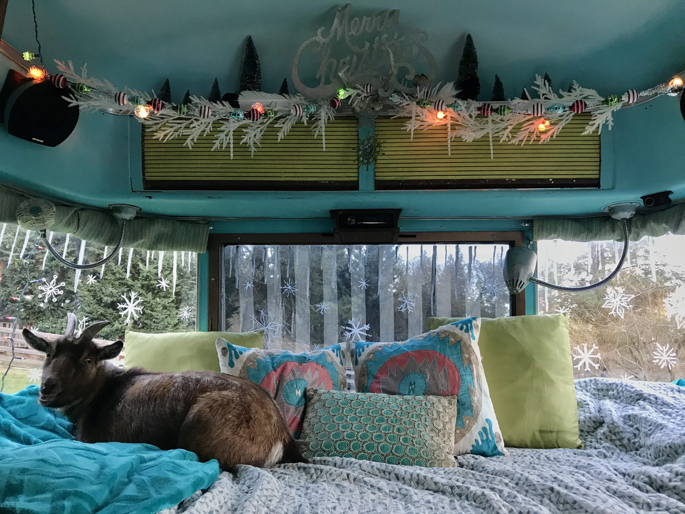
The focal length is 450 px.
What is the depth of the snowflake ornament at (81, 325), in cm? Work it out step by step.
Edge pixels: (84, 316), (77, 336)
Real span ~ 11.5 cm
Span in the image = sqrt((84 - 77)**2 + (336 - 316)**2) = 21 px
Depth = focal length * real span / span in the image = 450 * 11.5 / 21 = 246.4 cm
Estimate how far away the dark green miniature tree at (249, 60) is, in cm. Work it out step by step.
Edge pixels: (250, 35), (246, 90)
Real span ~ 23.7 cm
Span in the image = sqrt((250 - 246)**2 + (90 - 35)**2) = 55 px
Depth = focal length * real span / span in the image = 450 * 23.7 / 55 = 193.9 cm
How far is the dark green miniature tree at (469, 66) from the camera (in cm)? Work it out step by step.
Edge pixels: (470, 34), (465, 99)
Real span ~ 27.6 cm
Span in the image = sqrt((470 - 465)**2 + (99 - 34)**2) = 65 px
Depth = focal length * real span / span in the image = 450 * 27.6 / 65 = 191.1 cm
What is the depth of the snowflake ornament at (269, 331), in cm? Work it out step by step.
Edge pixels: (252, 315), (274, 339)
Real span ~ 18.1 cm
Span in the image = sqrt((274 - 252)**2 + (339 - 315)**2) = 33 px
Depth = focal length * real span / span in the image = 450 * 18.1 / 33 = 246.8 cm
